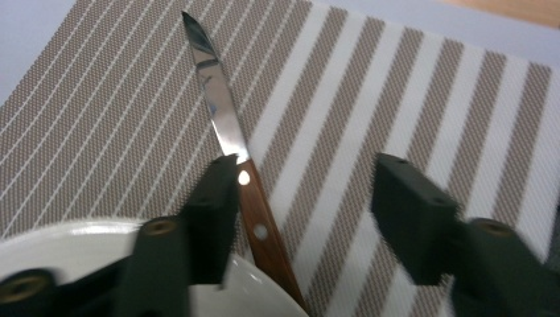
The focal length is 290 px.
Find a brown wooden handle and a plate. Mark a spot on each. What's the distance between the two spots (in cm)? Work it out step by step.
Brown wooden handle: pixel (263, 234), depth ≈ 14.0 cm
Plate: pixel (70, 247), depth ≈ 11.3 cm
Offset in the image plane ≈ 7.5 cm
Depth offset = 14.0 - 11.3 = 2.7 cm
Distance = sqrt(offset in the image plane^2 + depth offset^2) = sqrt(7.5^2 + 2.7^2) = 8.0 cm
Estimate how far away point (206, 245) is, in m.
0.072
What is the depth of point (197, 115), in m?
0.162
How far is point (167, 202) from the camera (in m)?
0.150
